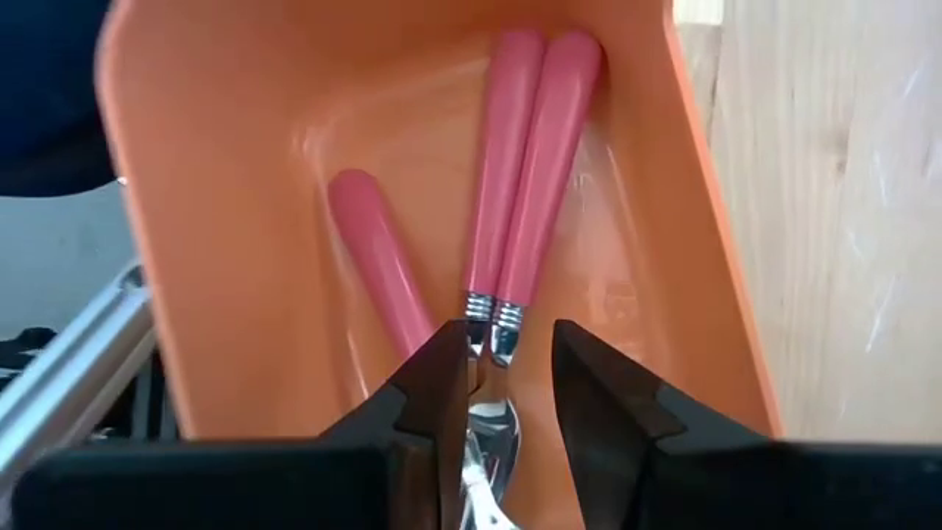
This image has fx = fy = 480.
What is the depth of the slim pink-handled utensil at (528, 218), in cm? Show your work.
Actual span ≈ 11.7 cm
Edges: (492, 352), (580, 32)
Span in pixels = √((580 - 492)² + (352 - 32)²) = 332 px
Depth = focal length × actual span / span in pixels = 480 × 11.7 / 332 = 16.9 cm
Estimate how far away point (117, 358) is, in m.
0.169
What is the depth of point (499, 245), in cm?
16.9
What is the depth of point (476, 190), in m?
0.181
